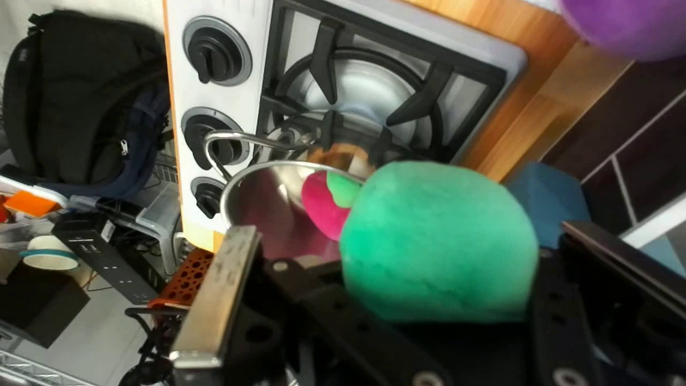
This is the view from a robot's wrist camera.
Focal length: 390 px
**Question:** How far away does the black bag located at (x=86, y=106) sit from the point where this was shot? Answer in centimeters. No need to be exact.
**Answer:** 91

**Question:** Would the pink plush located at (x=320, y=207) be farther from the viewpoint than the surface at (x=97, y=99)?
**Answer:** no

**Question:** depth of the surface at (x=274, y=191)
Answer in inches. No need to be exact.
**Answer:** 11

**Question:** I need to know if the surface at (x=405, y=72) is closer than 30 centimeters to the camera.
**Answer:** yes

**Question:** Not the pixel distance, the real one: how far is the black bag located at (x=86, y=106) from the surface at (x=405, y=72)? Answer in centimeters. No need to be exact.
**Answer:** 94

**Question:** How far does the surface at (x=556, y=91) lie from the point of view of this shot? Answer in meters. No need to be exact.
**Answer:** 0.21

